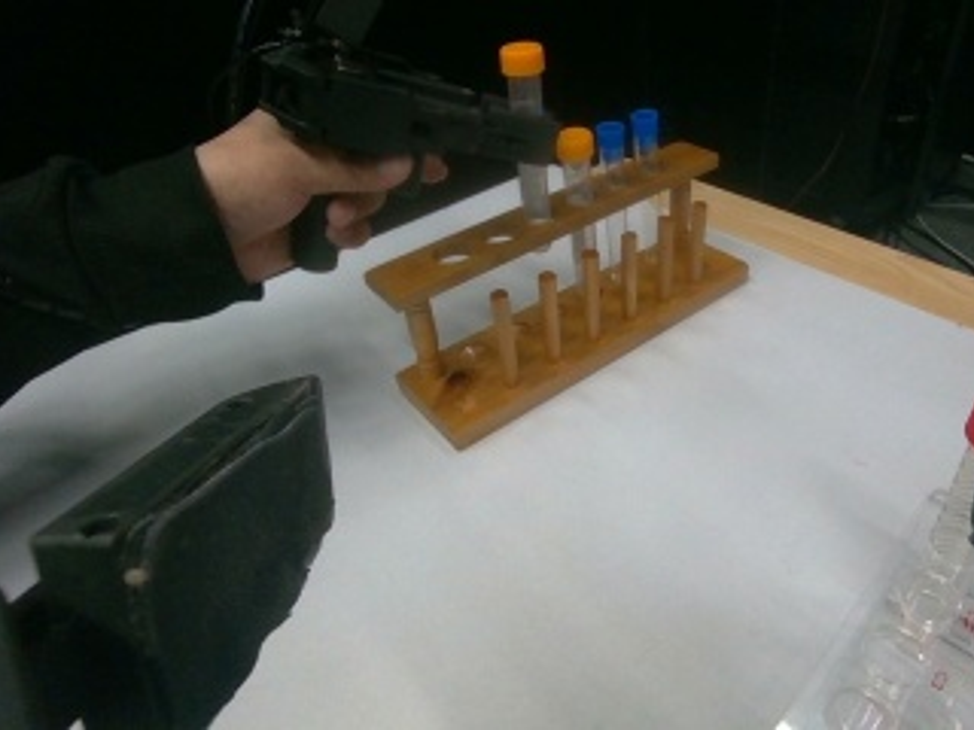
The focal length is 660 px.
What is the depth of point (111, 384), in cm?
41.7
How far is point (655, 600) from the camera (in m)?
0.280
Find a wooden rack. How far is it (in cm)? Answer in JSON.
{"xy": [479, 381], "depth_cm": 37.6}
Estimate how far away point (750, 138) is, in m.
1.591
